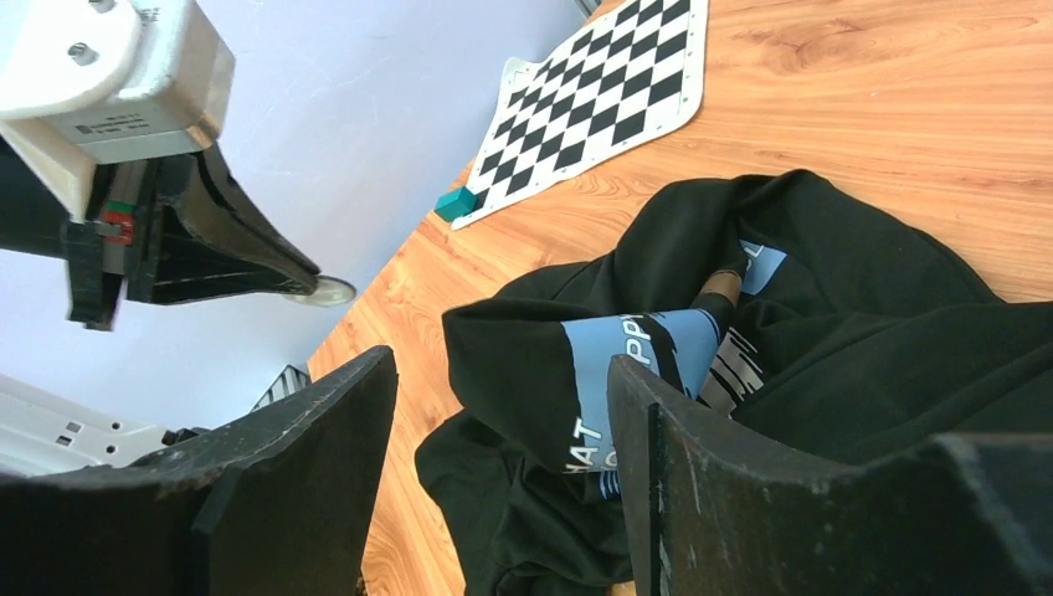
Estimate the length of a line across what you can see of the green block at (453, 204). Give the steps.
True size ≈ 5.4 cm
Edge pixels: (436, 212), (475, 195)
Size in pixels = sqrt((475 - 436)^2 + (212 - 195)^2) = 43 px
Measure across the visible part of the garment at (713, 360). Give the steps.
True size ≈ 34.2 cm
Edge pixels: (417, 468), (968, 269)
Size in pixels = sqrt((968 - 417)^2 + (468 - 269)^2) = 586 px
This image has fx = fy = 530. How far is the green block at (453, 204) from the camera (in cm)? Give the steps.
Depth = focal length * true size / size in pixels = 530 * 5.4 / 43 = 66.6 cm
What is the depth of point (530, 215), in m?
0.564
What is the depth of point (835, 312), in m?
0.264
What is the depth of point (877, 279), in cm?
25.3
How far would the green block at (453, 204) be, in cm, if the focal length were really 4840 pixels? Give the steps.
Depth = focal length * true size / size in pixels = 4840 * 5.4 / 43 = 607.8 cm
